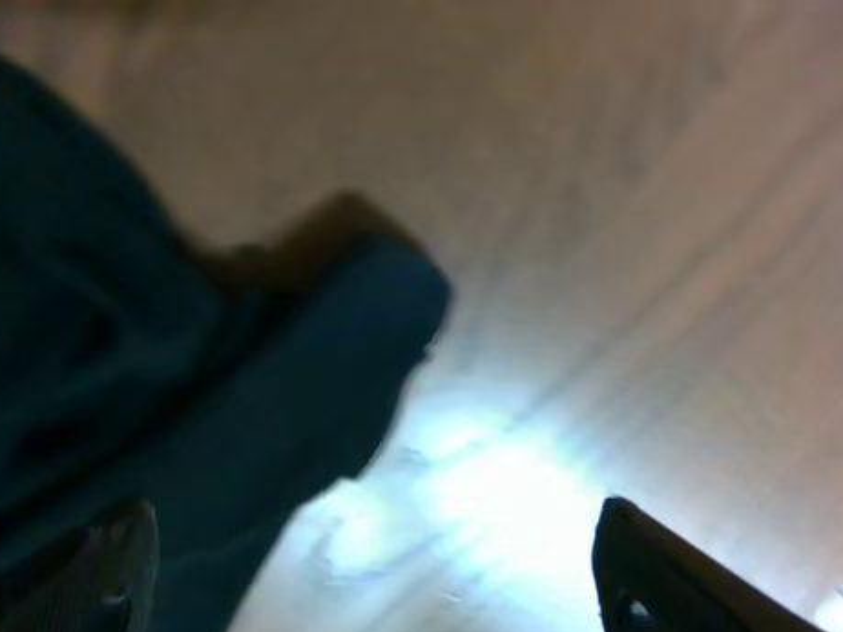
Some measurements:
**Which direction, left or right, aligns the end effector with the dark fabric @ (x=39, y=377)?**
Left.

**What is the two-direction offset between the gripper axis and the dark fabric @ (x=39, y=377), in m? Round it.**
0.12 m left / 0.03 m down.

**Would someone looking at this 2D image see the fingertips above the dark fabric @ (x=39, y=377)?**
No.

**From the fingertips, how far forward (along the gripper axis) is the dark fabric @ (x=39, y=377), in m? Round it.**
Approx. 0.11 m.

